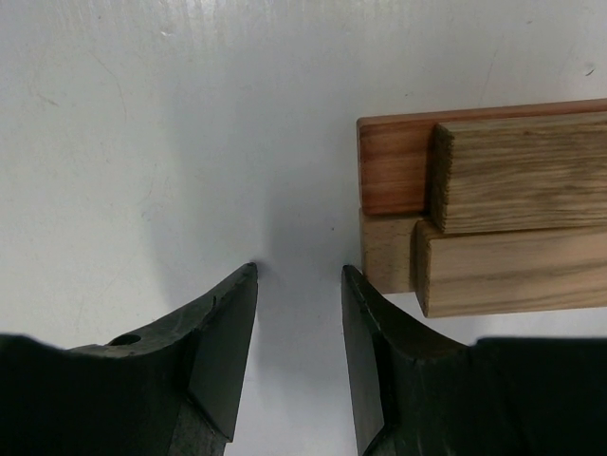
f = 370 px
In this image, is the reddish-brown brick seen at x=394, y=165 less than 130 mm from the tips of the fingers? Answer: yes
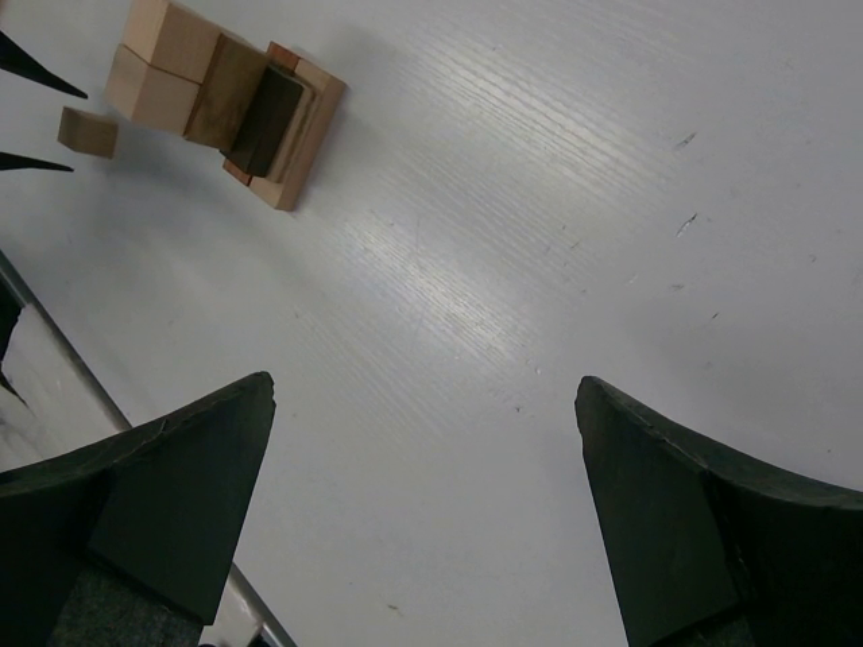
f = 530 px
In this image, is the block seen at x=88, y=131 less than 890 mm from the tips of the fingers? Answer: yes
